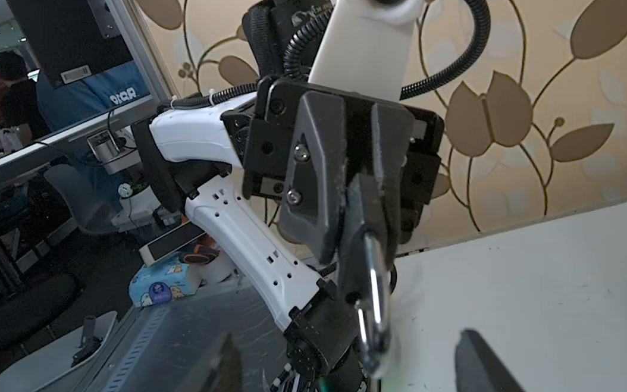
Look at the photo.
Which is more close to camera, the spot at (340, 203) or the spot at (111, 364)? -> spot at (340, 203)
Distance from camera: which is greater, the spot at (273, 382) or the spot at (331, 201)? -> spot at (273, 382)
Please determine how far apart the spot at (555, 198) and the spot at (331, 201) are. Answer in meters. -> 0.747
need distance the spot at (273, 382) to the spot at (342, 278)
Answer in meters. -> 0.566
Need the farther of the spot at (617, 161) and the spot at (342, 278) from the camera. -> spot at (617, 161)
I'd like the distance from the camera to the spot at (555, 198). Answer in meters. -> 0.735
